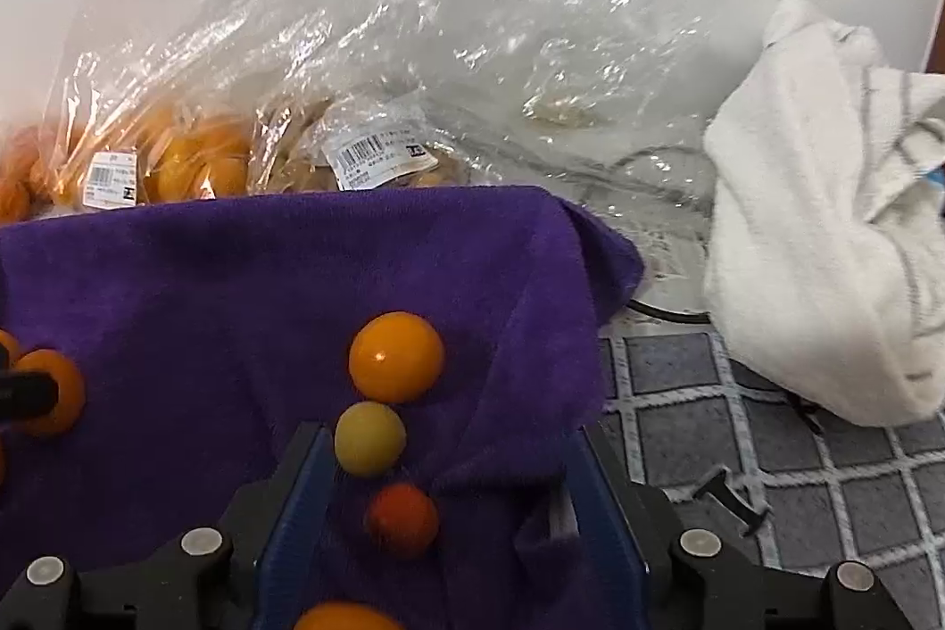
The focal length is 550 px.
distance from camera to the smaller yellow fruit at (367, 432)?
174 mm

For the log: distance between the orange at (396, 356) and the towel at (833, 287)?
159 mm

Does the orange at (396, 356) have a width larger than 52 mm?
No

